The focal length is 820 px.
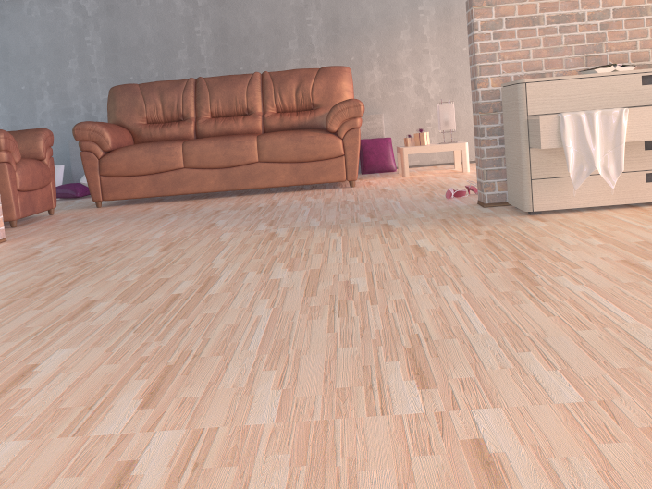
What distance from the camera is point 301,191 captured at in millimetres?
6086

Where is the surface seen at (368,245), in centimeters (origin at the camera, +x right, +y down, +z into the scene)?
(17, 0, 325)

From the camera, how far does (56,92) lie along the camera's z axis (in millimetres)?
7745

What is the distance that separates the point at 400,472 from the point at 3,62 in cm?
756

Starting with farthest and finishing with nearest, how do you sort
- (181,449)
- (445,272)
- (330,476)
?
(445,272) > (181,449) > (330,476)

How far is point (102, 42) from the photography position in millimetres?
7664

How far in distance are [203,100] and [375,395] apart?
552 centimetres

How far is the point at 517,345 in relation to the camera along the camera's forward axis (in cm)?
173

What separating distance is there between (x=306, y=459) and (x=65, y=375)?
0.76m

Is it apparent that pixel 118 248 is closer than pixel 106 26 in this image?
Yes

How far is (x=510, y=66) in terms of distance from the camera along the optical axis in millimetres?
4061

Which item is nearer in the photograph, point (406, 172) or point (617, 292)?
point (617, 292)

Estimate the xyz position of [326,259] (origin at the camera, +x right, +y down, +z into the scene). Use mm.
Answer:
(0, 53, 3004)

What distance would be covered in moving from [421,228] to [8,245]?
2168mm

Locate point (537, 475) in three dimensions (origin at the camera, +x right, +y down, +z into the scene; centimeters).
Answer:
(29, 31, 112)

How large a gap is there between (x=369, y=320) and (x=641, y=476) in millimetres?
1005

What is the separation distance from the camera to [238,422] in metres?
1.41

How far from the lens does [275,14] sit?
24.9ft

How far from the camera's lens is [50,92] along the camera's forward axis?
7742 millimetres

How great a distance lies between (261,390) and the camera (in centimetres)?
157

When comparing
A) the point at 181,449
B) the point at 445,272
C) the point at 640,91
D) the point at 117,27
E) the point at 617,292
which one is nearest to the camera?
the point at 181,449

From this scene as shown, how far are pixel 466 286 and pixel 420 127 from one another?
554 centimetres
